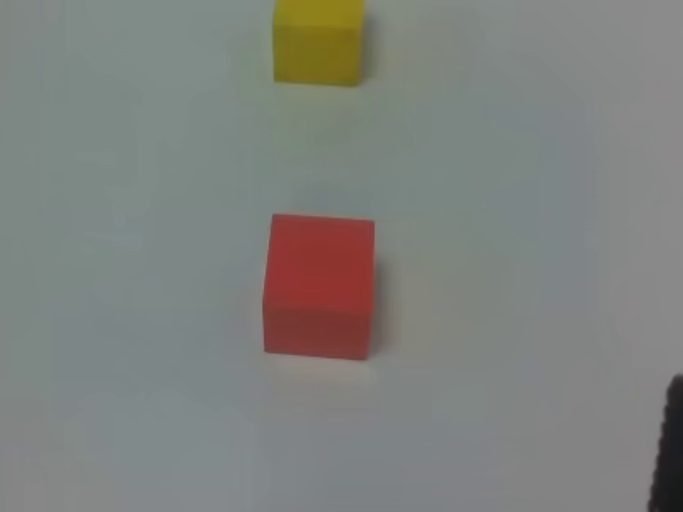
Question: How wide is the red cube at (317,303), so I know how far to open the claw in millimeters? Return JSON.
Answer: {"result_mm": 40}

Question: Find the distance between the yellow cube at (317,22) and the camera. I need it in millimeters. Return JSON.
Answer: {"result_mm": 454}

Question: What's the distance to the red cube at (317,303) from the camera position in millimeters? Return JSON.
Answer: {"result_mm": 369}

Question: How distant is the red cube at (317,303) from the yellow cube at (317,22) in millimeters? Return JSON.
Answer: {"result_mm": 145}

